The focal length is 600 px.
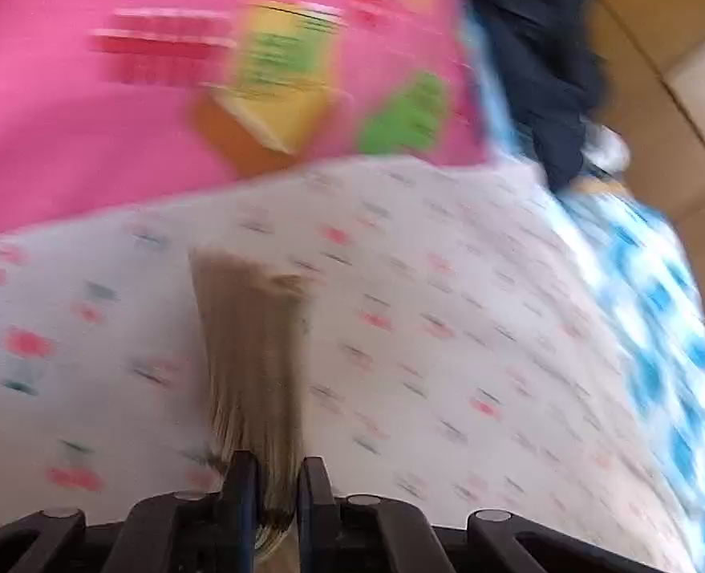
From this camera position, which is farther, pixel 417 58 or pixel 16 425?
pixel 417 58

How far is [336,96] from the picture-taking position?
252mm

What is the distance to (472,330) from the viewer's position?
314 mm

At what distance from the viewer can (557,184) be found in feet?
1.875

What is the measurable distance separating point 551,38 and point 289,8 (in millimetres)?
333

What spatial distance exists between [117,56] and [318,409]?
0.137m

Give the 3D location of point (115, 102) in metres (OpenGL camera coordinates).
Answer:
(-0.071, 0.057, -0.166)

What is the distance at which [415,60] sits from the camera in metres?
0.336

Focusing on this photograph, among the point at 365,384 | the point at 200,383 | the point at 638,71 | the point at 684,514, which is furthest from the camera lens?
the point at 638,71

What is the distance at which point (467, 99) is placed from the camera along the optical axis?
457mm

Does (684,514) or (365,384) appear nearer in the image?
(365,384)

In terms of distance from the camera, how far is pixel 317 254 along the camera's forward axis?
9.94 inches

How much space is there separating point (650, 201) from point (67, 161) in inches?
83.50

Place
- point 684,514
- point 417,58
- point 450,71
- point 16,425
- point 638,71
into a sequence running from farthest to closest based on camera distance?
point 638,71 > point 684,514 > point 450,71 > point 417,58 > point 16,425

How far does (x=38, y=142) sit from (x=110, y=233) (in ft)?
0.123

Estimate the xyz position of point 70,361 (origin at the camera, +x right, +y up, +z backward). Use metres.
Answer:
(-0.078, -0.020, -0.153)

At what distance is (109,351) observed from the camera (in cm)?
16.2

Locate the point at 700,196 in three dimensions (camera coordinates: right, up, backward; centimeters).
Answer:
(122.4, 33.0, -182.3)

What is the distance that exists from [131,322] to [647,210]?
1.038 m

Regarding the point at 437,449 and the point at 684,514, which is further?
the point at 684,514

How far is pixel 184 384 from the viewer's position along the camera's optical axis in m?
0.172

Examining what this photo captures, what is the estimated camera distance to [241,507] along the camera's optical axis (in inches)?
4.07

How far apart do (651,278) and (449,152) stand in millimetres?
618
